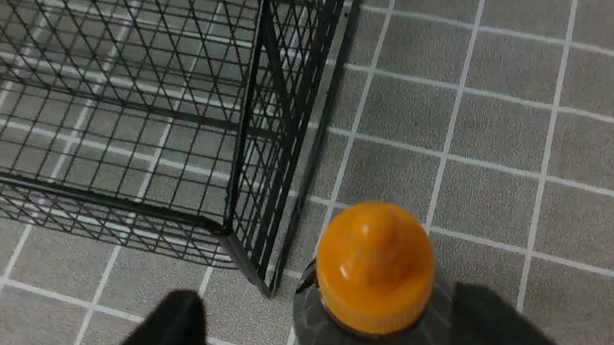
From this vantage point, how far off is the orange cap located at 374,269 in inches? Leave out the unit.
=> 7.1
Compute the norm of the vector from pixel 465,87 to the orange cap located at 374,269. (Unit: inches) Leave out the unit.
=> 8.9
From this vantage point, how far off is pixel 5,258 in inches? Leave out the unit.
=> 14.3
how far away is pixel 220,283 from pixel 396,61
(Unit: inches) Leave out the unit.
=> 6.0
